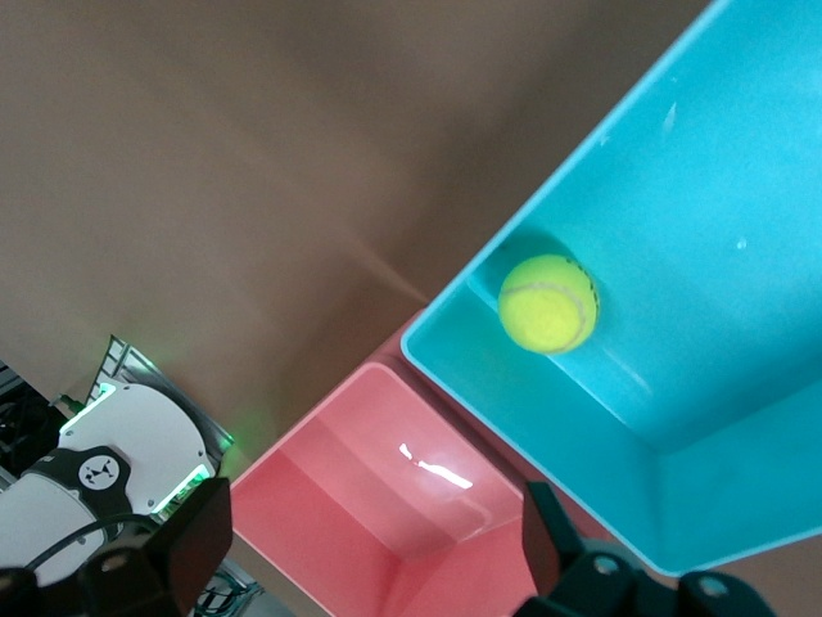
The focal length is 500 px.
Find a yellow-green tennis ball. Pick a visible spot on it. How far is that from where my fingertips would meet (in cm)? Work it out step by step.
Where the fingertips would meet: pixel (381, 491), depth ≈ 16.4 cm
Yellow-green tennis ball: pixel (549, 302), depth ≈ 31.3 cm
Forward = object depth − fingertip depth = 31.3 − 16.4 = 14.9 cm
Right of the fingertips ≈ 9.6 cm
Down from the fingertips ≈ -6.5 cm
Straight-line distance = √(forward² + right² + down²) = √(14.9² + 9.6² + (-6.5)²) = 18.9 cm
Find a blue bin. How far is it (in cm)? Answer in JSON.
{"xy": [677, 424], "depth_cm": 37.1}
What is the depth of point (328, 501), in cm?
56.2
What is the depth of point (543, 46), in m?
0.31
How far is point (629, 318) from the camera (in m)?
0.35
